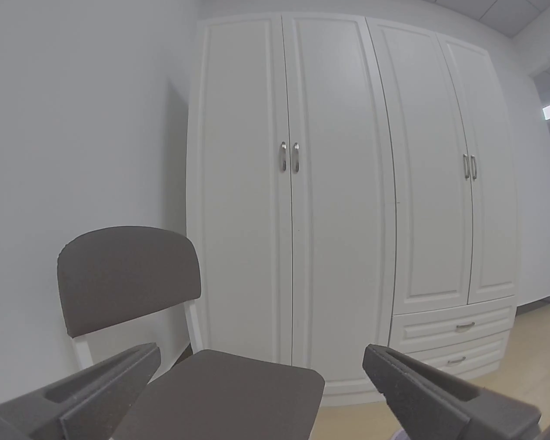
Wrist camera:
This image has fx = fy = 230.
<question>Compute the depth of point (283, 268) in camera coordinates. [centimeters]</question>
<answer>approximately 80.2cm</answer>
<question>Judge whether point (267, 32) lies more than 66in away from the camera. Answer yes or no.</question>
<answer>no</answer>
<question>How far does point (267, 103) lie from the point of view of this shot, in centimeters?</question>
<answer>approximately 82.2cm</answer>
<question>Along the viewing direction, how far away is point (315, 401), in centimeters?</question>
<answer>approximately 37.9cm</answer>
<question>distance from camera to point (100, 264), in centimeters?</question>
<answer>approximately 35.1cm</answer>
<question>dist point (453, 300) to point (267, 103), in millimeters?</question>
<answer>approximately 1121mm</answer>
